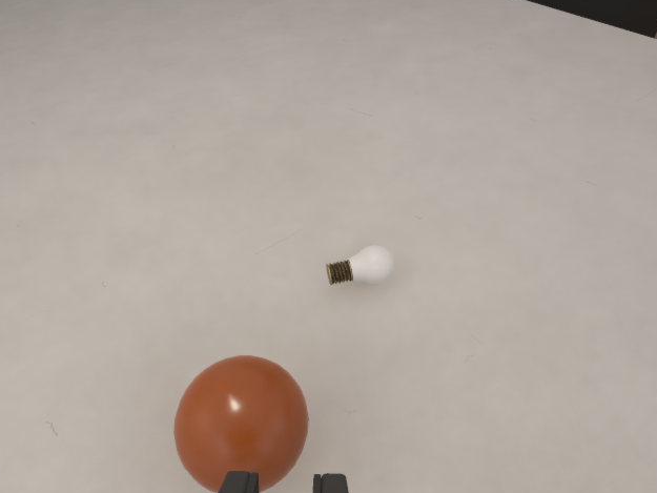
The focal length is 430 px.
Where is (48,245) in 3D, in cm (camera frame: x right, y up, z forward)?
(-21.0, 0.0, 32.5)

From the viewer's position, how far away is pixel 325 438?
0.676 ft

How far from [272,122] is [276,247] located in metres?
0.182

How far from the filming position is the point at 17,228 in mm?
343

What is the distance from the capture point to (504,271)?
10.80 inches

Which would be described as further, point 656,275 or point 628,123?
point 628,123

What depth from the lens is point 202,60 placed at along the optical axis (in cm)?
57.1

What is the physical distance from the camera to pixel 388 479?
0.191m

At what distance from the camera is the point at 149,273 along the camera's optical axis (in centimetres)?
29.6

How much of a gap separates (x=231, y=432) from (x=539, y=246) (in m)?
0.229

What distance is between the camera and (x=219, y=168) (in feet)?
1.259

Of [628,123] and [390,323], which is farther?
[628,123]

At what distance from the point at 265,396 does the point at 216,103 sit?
1.276 ft

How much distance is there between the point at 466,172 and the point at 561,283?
124mm

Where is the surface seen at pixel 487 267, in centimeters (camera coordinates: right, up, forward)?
(10.2, -1.4, 27.8)

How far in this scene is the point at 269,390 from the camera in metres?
0.170
